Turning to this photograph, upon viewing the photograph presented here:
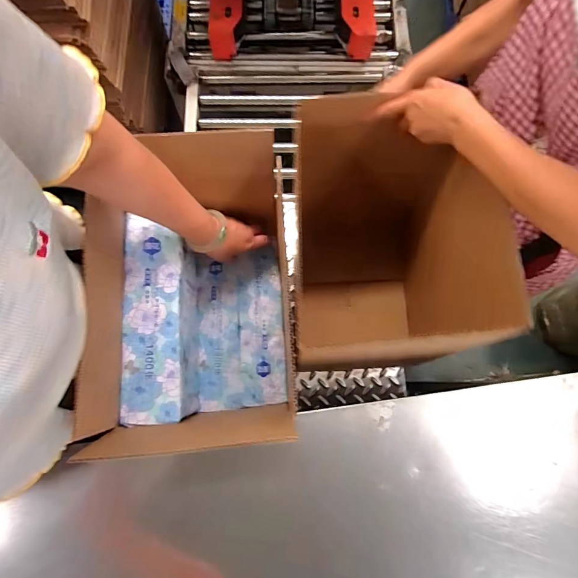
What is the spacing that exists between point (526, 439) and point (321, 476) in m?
0.32

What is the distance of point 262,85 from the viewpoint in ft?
3.55

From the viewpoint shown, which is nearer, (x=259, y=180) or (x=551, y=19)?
(x=551, y=19)

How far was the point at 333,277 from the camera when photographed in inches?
35.87

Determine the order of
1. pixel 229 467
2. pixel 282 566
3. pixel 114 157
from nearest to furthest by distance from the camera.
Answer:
pixel 114 157 → pixel 229 467 → pixel 282 566

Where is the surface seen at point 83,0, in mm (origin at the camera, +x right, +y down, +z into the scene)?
(-453, -637, 808)

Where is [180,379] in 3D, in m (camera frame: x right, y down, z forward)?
(-0.165, 0.137, 0.565)

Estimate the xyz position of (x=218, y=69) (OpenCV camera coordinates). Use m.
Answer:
(-0.204, -0.635, 1.072)

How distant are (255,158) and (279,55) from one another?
0.73 meters

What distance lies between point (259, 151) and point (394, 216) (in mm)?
360

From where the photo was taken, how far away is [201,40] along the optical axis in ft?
3.68

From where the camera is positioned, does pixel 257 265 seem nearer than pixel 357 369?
Yes

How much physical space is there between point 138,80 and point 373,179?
0.96 meters

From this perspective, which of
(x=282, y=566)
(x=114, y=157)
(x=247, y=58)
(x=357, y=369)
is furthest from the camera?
(x=247, y=58)

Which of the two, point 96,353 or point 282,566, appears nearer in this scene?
point 96,353

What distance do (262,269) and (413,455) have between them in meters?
0.42

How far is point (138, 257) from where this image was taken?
60.3 cm

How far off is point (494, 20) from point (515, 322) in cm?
43.8

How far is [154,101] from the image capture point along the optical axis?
128.7 cm

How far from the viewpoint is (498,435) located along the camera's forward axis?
1.897 feet

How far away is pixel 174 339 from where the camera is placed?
22.72 inches

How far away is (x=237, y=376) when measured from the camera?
28.42 inches

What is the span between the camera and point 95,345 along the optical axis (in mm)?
524
